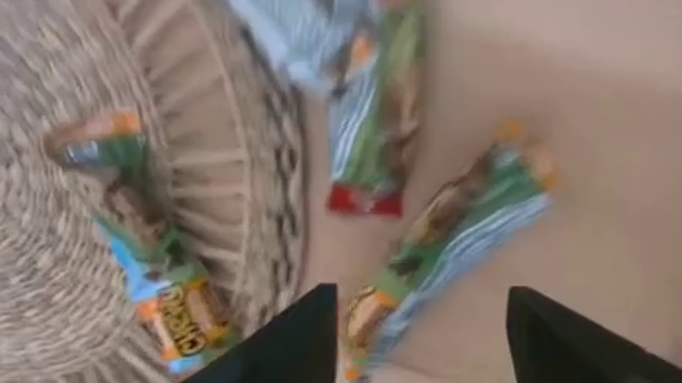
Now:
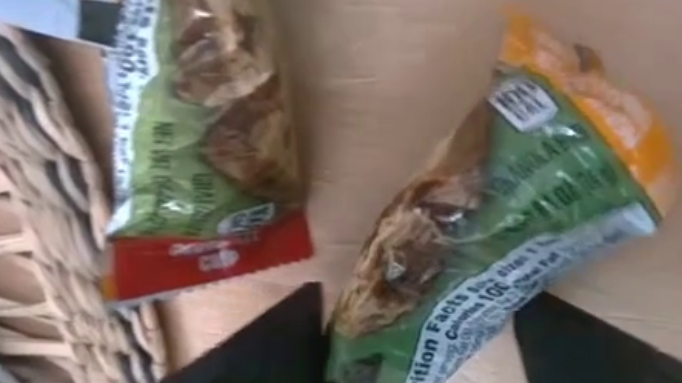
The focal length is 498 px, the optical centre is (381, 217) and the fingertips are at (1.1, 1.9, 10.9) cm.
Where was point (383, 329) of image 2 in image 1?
[427, 245]
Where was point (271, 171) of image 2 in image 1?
[397, 165]
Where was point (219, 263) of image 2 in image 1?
[361, 204]
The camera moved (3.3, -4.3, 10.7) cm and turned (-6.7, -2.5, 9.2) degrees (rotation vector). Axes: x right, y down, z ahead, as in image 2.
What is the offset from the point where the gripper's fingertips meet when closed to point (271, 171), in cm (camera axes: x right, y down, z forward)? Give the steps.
Same point in image 1: (397, 165)
Lens distortion: small
Corrected for the turn = (397, 165) rotated by (6.7, 2.5, -9.2) degrees = (406, 101)
Disparity in x = 406 - 271 = 135 px
Pixels from centre = 406 - 381 = 25 px
Depth = (focal length · move right - pixels from centre · move ahead) / disparity = (498 · 3.3 - 25 · 10.7) / 135 = (1643.4 - 267.5) / 135 = 1375.9 / 135 = 10.2 cm
Right of the camera = (x - centre x) · depth / focal length = (271 - 381) · 10.2 / 498 = -2.3 cm
Down from the camera = (y - centre y) · depth / focal length = (171 - 217) · 10.2 / 498 = -0.9 cm
From the fingertips = (right, down, depth) - fingertips = (-2.3, -0.9, 10.2) - (1.1, 1.9, 10.9) = (-3.4, -2.8, -0.7) cm
Is that point where the fingertips would close? no
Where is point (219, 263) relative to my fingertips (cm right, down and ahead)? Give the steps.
Same point in image 1: (361, 204)
Lens distortion: small
Corrected for the turn = (361, 204) rotated by (6.7, 2.5, -9.2) degrees = (376, 147)
Disparity in x = 376 - 219 = 157 px
Pixels from centre = 376 - 381 = -5 px
Depth = (focal length · move right - pixels from centre · move ahead) / disparity = (498 · 3.3 - (-5) · 10.7) / 157 = (1643.4 - (-53.5)) / 157 = 1696.9 / 157 = 10.8 cm
Right of the camera = (x - centre x) · depth / focal length = (219 - 381) · 10.8 / 498 = -3.5 cm
Down from the camera = (y - centre y) · depth / focal length = (263 - 217) · 10.8 / 498 = 1.0 cm
From the fingertips = (right, down, depth) - fingertips = (-3.5, 1.0, 10.8) - (1.1, 1.9, 10.9) = (-4.6, -0.9, -0.1) cm
Is that point where the fingertips would close? maybe
